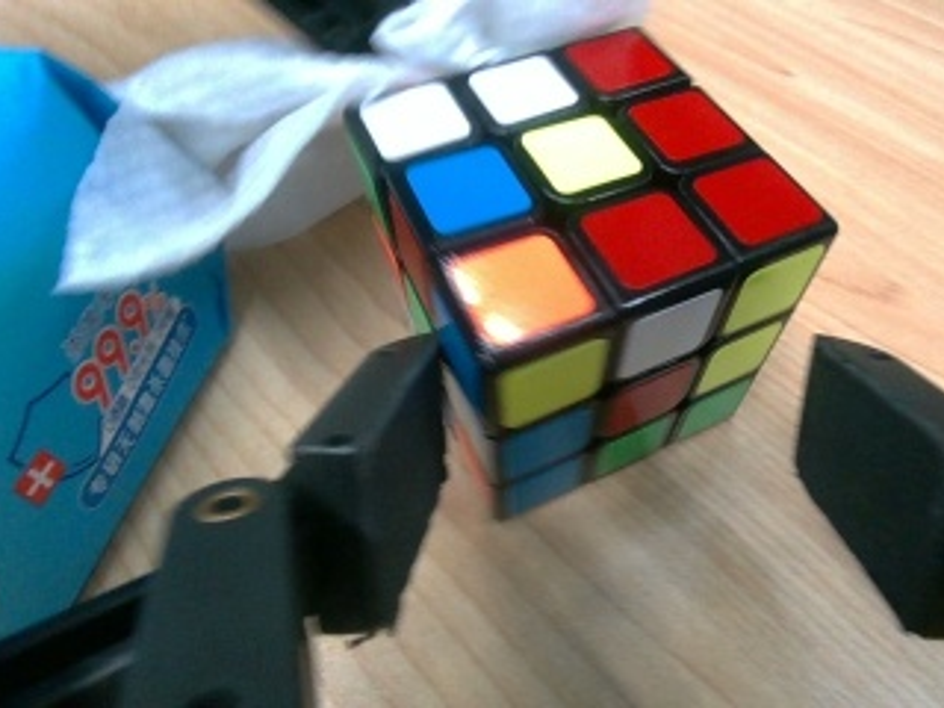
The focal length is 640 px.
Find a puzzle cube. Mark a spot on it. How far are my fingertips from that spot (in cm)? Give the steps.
Where the fingertips would meet: at (610, 391), depth ~ 11.2 cm
Puzzle cube: at (606, 240), depth ~ 7.9 cm
Ahead = object depth - fingertip depth = 7.9 - 11.2 = -3.3 cm
Right of the fingertips ~ -0.3 cm
Down from the fingertips ~ -2.0 cm
Total distance = sqrt(ahead**2 + right**2 + down**2) = sqrt((-3.3)**2 + (-0.3)**2 + (-2.0)**2) = 3.9 cm
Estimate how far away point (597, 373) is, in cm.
9.0
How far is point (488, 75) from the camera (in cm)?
9.9
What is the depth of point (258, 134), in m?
0.11
